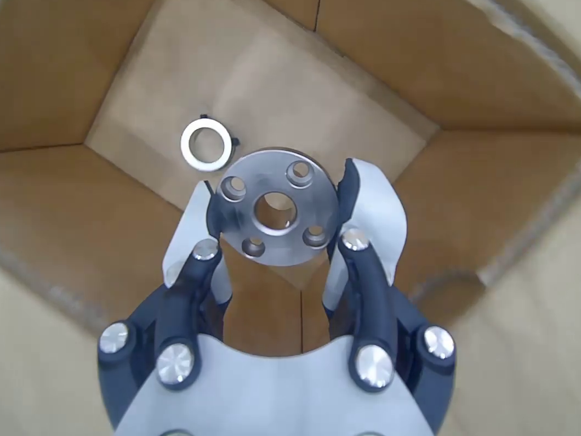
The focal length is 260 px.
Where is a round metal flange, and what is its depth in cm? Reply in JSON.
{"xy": [280, 171], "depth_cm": 10.5}
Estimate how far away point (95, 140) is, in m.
0.269
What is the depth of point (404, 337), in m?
0.071
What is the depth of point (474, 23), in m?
0.102
